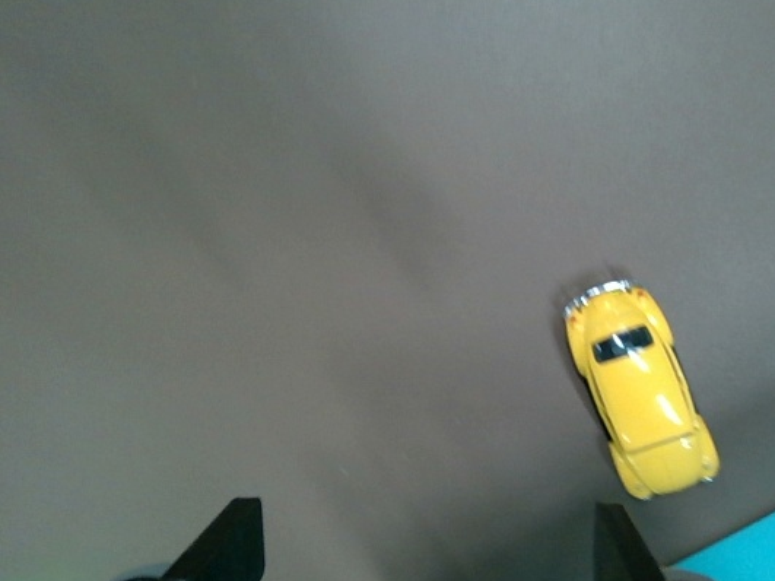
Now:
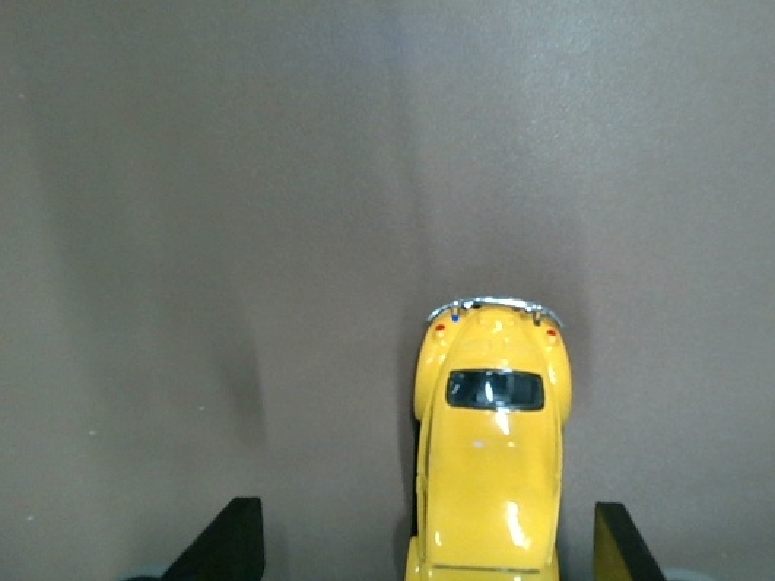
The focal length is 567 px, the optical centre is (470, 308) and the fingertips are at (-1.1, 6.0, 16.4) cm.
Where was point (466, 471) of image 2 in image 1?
[626, 395]
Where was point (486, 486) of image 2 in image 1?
[641, 398]
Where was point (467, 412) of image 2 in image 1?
[612, 362]
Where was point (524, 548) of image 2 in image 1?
[678, 423]
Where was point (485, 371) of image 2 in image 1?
[611, 335]
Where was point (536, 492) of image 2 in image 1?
[671, 391]
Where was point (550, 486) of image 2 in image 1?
[678, 384]
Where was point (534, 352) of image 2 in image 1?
[635, 311]
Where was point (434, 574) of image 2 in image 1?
[632, 458]
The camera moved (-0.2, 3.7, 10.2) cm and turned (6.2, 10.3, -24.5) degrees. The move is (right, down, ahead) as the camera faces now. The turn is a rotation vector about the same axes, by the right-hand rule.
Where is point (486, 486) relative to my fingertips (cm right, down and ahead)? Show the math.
In image 1: (641, 398)
Lens distortion: small, but the shift is too small to rely on once the turn is undone
Estimated depth ≈ 15.0 cm
Right of the camera = (x − centre x) × depth ÷ focal length = (486 − 470) × 15.0 ÷ 567 = 0.4 cm
Down from the camera = (y − centre y) × depth ÷ focal length = (486 − 308) × 15.0 ÷ 567 = 4.7 cm
From the fingertips = (right, down, depth) − fingertips = (0.4, 4.7, 15.0) − (-1.1, 6.0, 16.4) = (1.5, -1.3, -1.4) cm
Would the fingertips close on that exact spot? maybe
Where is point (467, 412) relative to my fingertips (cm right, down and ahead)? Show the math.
In image 1: (612, 362)
Lens distortion: small
With the camera's turn undone = (612, 362) rotated by (-6.2, -10.3, 24.5) degrees = (464, 454)
Parallax in y = 454 − 412 = 42 px
Pixels from centre = 454 − 308 = 146 px
Depth = (focal length × move down − pixels from centre × move ahead) ÷ parallax = (567 × 3.7 − 146 × 10.2) ÷ 42 = (2097.9 − 1489.2) ÷ 42 = 608.7 ÷ 42 = 14.5 cm
Right of the camera = (x − centre x) × depth ÷ focal length = (467 − 470) × 14.5 ÷ 567 = -0.1 cm
Down from the camera = (y − centre y) × depth ÷ focal length = (412 − 308) × 14.5 ÷ 567 = 2.7 cm
From the fingertips = (right, down, depth) − fingertips = (-0.1, 2.7, 14.5) − (-1.1, 6.0, 16.4) = (1.0, -3.3, -1.9) cm
Would the fingertips close on that exact spot? no
